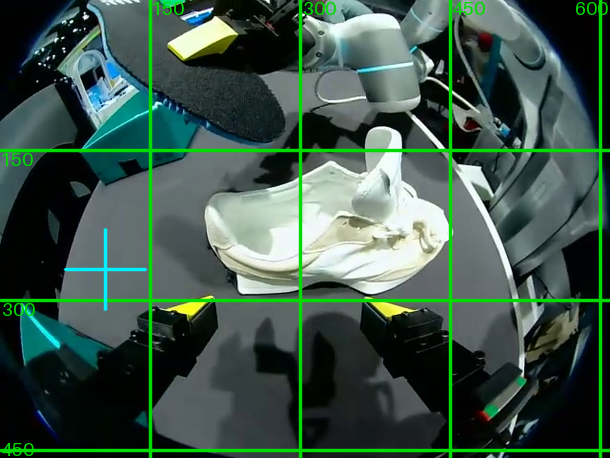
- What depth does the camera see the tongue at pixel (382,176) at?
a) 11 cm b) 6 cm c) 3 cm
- a
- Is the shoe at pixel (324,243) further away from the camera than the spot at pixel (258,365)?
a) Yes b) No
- b
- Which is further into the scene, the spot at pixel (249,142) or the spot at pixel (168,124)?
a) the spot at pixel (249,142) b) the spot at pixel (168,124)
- b
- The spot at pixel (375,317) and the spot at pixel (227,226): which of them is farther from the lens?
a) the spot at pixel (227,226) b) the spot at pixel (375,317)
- a
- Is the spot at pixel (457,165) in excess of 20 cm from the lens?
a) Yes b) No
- a
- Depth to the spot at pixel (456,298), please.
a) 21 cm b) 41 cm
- a
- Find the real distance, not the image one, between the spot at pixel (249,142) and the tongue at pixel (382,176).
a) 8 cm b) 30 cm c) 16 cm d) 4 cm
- a
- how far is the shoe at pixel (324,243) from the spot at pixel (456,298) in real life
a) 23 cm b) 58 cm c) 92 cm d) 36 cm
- a
